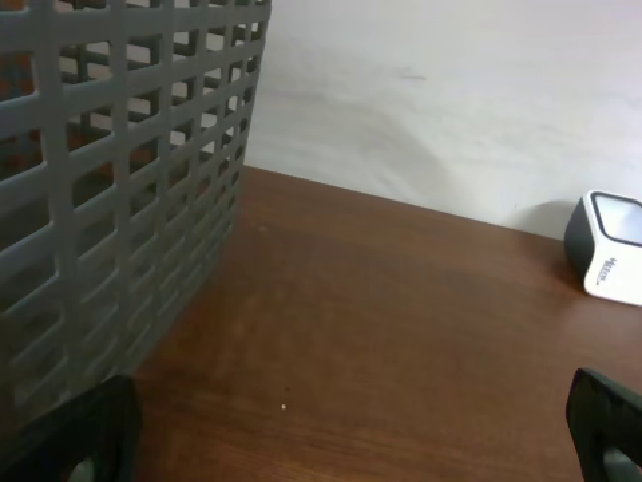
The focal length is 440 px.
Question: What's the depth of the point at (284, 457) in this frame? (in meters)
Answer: It's roughly 0.270 m from the lens.

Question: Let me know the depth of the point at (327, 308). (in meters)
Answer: Estimated at 0.400 m.

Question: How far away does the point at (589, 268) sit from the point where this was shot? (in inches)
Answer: Roughly 18.4 in from the viewpoint.

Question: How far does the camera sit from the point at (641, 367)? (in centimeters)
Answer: Maybe 38.3 cm.

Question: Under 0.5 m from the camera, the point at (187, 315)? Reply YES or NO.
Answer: YES

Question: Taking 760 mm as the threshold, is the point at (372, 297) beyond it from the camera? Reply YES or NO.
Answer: NO

